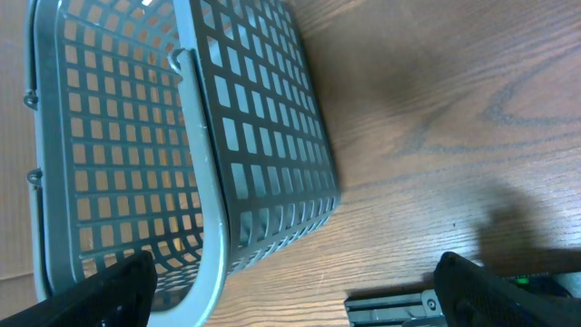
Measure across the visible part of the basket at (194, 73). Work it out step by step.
Actual span ≈ 31.1 cm
Edges: (39, 163), (332, 163)
Span in pixels = 332 - 39 = 293 px
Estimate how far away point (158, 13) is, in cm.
40.4
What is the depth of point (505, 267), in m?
0.312
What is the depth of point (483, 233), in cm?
32.4
